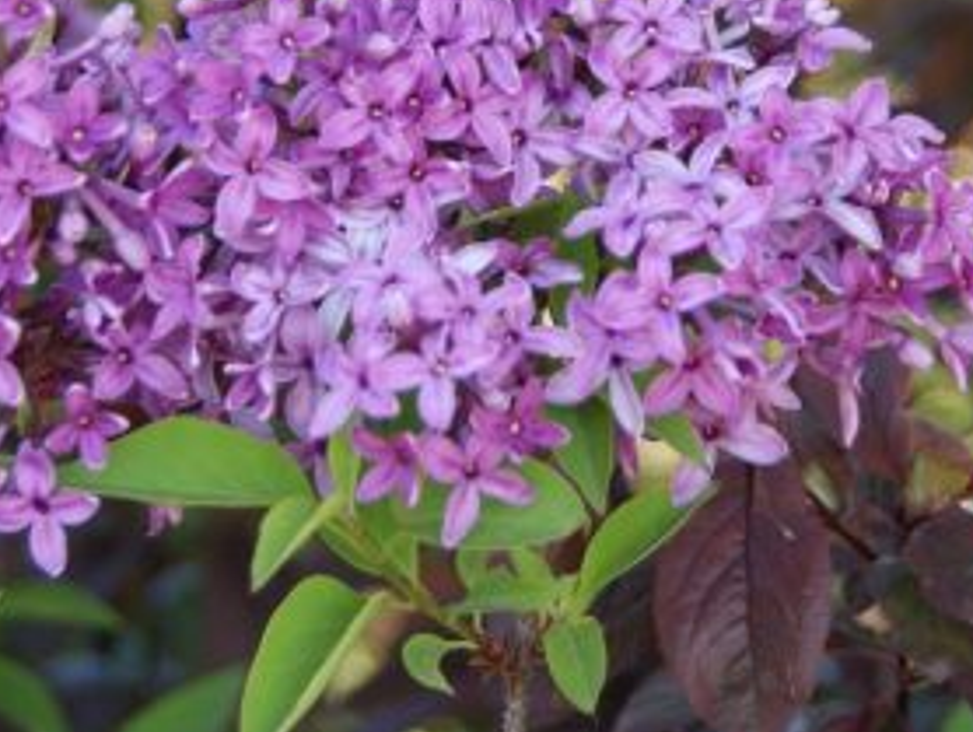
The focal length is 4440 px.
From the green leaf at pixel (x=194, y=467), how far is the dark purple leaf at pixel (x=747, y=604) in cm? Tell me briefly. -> 8.2 centimetres
